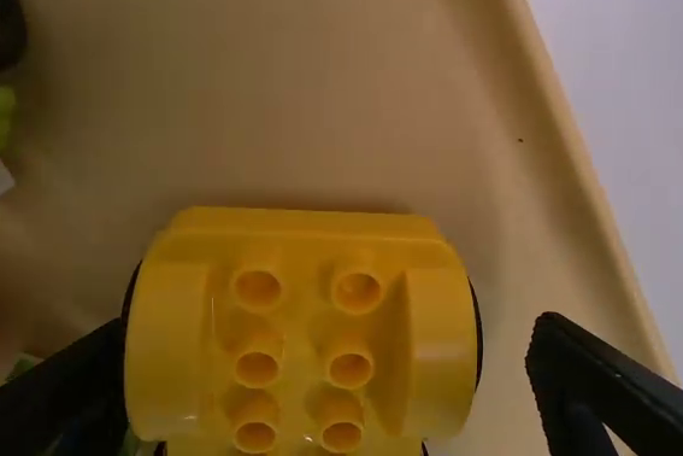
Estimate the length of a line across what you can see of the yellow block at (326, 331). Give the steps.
True span ≈ 5.6 cm
Endpoints: (127, 331), (476, 331)
Span in the image = 476 - 127 = 349 px
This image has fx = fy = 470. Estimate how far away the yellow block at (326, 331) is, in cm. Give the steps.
Depth = focal length × true span / span in the image = 470 × 5.6 / 349 = 7.5 cm
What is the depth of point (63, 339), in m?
0.105
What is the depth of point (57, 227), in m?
0.096
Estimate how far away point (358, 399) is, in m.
0.086
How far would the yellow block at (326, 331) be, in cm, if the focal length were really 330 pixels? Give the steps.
Depth = focal length × true span / span in the image = 330 × 5.6 / 349 = 5.3 cm
